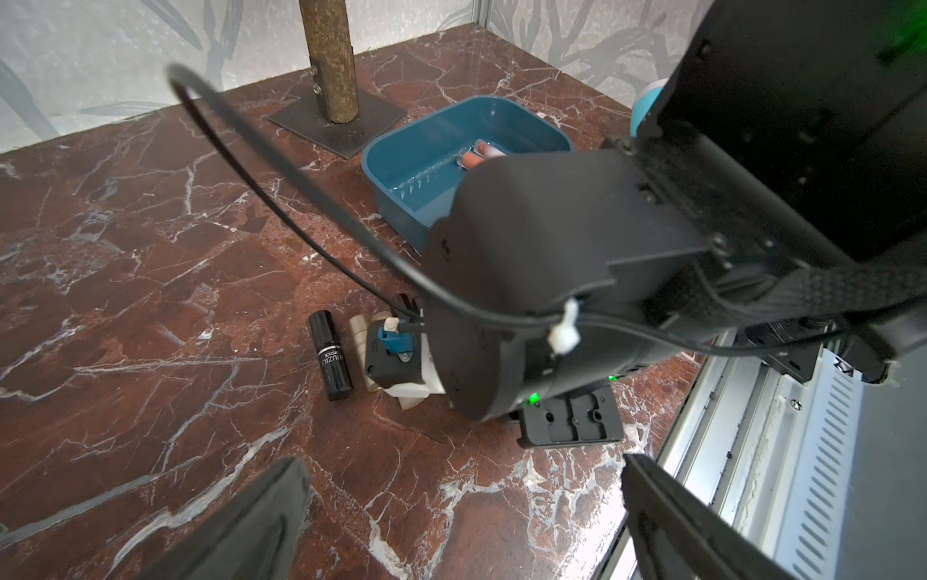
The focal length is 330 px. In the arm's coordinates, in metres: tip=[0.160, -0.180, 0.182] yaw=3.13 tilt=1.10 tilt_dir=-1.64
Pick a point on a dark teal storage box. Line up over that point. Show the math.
Dark teal storage box: pixel (413, 172)
Going straight down, the gripper lands at: (432, 512)
Error right in the image: about -0.044 m
Error up in the image: about 0.353 m
Image right, in the arm's axes = (cos(yaw), sin(yaw)) = (cos(3.13), sin(3.13)) = (-1.000, 0.012)
Image up, in the arm's axes = (-sin(yaw), cos(yaw)) = (-0.012, -1.000)
Move = error right * image right + error up * image up = -0.044 * (-1.000, 0.012) + 0.353 * (-0.012, -1.000) = (0.040, -0.354) m
Goal = tip + move = (0.160, -0.180) + (0.040, -0.354) = (0.200, -0.534) m
Distance to move = sqrt(0.040^2 + (-0.354)^2) = 0.356 m
Already lined up (within 0.02 m)? 0.356 >= 0.02, so no
